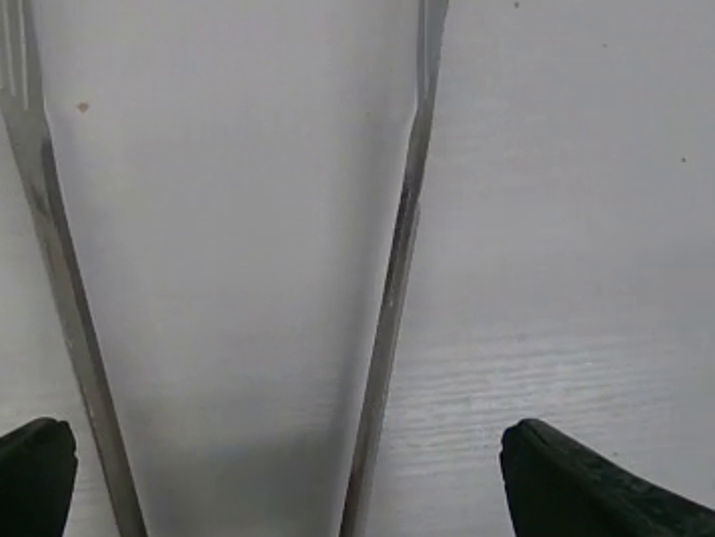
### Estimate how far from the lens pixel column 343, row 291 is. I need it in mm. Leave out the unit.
218

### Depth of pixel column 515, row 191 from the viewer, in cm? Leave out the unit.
23.1

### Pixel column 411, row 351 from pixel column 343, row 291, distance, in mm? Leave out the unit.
25

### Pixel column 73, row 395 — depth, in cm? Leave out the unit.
20.1

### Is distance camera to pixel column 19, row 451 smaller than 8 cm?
No

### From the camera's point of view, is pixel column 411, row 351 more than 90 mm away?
Yes

